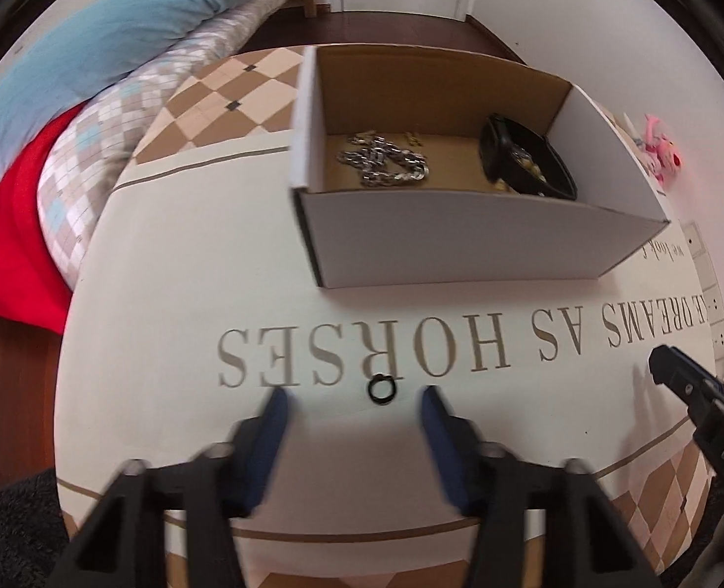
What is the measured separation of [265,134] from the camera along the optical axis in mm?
194

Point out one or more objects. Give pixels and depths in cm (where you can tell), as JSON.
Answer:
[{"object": "silver chain", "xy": [383, 162]}, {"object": "tablecloth", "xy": [179, 323], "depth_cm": 14.0}, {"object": "black bangle", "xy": [524, 158]}, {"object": "open white cardboard box", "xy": [475, 247], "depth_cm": 11.7}, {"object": "small black ring", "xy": [381, 388]}]

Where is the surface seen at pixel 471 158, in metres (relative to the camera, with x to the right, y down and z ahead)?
(0.075, -0.094, 0.185)

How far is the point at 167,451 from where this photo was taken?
0.114 meters

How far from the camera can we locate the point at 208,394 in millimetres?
127

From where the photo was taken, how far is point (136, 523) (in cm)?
3.8

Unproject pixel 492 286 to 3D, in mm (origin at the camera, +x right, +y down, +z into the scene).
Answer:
(70, -5, 151)

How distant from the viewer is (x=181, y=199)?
17.2 cm

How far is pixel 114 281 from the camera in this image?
149 mm

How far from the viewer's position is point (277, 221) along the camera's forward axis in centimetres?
16.4

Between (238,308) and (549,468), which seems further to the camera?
(238,308)

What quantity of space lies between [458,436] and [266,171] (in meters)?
0.181

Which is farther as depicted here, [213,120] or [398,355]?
[213,120]

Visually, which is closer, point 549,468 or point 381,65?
point 549,468

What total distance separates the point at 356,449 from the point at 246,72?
348 mm

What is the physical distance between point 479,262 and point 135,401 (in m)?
0.191

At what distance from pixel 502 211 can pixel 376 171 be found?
0.329 feet

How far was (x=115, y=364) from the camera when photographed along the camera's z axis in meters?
0.129
